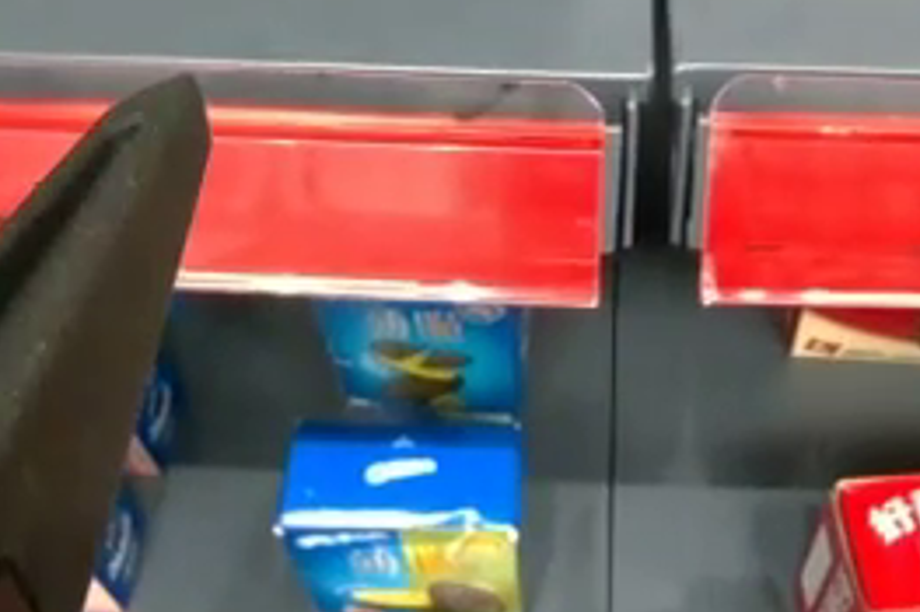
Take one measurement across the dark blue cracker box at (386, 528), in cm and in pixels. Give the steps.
Actual span ~ 9.3 cm
Opposite edges: (278, 528), (519, 528)
Span in pixels = 519 - 278 = 241 px
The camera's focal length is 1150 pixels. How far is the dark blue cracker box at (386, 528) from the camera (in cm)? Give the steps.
Depth = focal length * actual span / span in pixels = 1150 * 9.3 / 241 = 44.4 cm
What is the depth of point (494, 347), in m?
0.547
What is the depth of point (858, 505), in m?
0.467
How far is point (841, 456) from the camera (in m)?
0.592
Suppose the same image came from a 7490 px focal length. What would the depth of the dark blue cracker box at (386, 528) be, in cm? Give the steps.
Depth = focal length * actual span / span in pixels = 7490 * 9.3 / 241 = 289.0 cm
